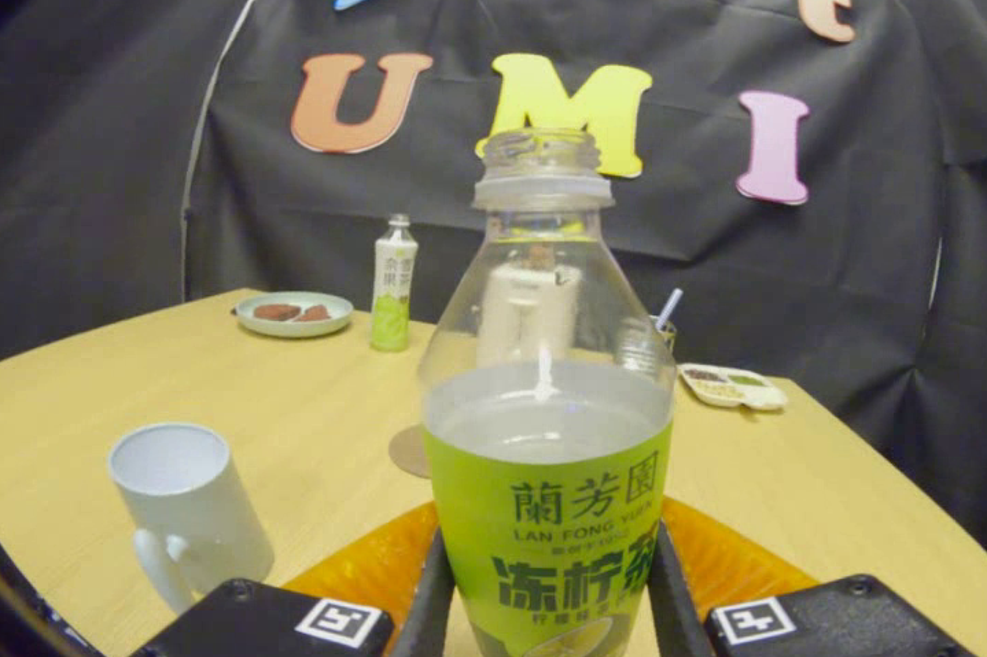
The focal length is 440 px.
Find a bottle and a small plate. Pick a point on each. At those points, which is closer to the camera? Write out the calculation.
Bottle: pixel (545, 371), depth: about 9.1 cm
Small plate: pixel (288, 329), depth: about 60.1 cm
Depths: 9.1 < 60.1
Answer: bottle
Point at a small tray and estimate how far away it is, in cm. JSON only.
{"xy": [728, 387], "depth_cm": 58.7}
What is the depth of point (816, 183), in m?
0.728
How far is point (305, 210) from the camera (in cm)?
81.1
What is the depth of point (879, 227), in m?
0.695
